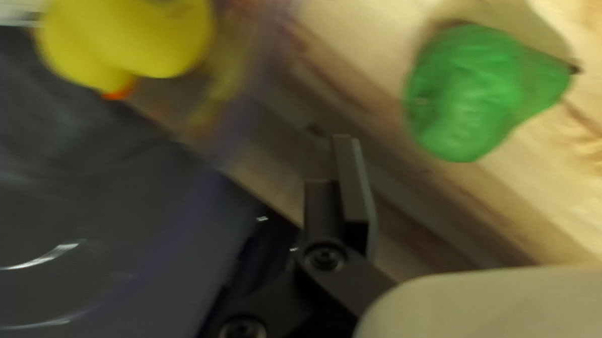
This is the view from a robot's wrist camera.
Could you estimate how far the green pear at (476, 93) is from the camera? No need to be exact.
10 in from the camera.
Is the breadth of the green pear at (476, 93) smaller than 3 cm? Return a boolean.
false
